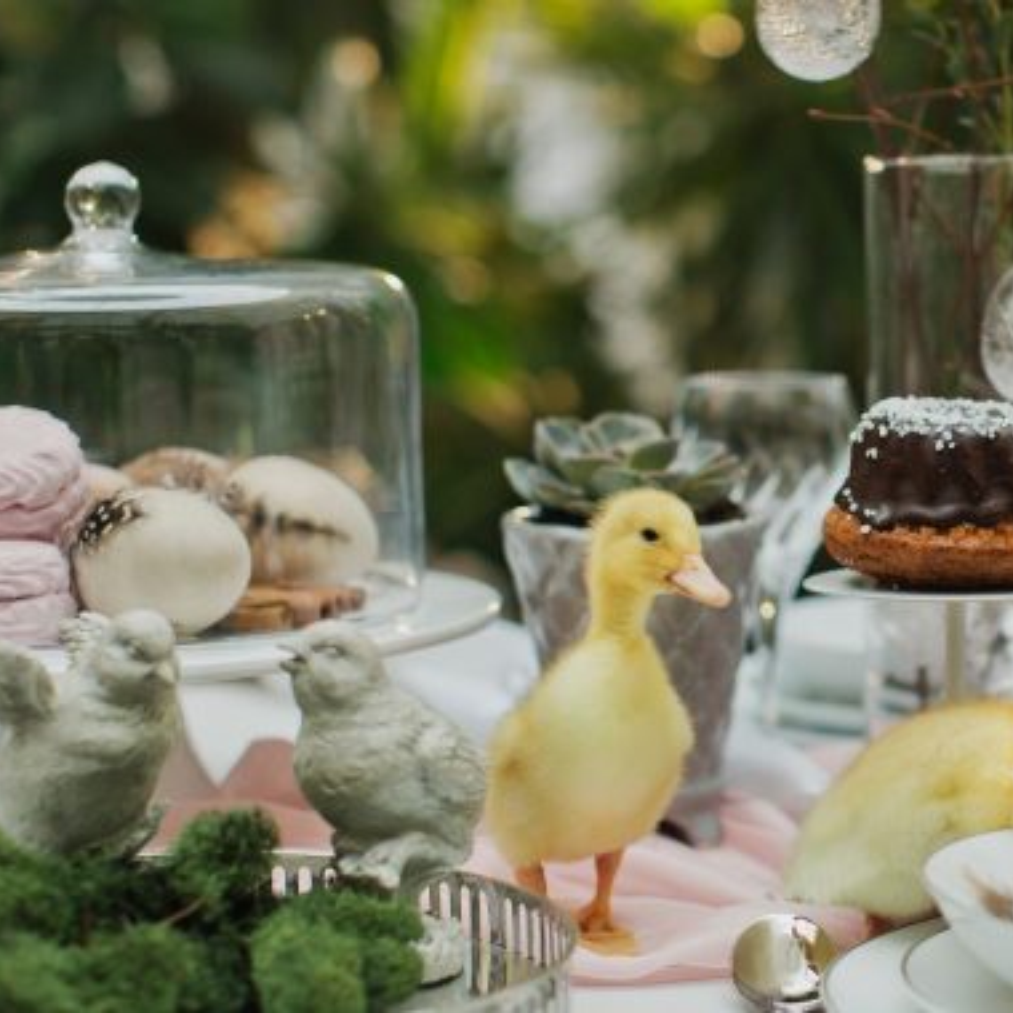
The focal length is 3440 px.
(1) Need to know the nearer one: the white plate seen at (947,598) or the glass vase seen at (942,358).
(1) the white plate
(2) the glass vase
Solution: 1
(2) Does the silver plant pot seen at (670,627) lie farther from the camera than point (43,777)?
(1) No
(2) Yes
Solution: 2
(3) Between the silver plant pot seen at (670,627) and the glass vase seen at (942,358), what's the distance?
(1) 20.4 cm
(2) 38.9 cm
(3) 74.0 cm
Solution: 1
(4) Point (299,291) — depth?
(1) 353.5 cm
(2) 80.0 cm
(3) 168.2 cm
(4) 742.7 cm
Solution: 3
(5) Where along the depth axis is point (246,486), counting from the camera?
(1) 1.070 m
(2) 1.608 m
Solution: 2
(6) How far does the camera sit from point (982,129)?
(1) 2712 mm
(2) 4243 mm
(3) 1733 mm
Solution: 3
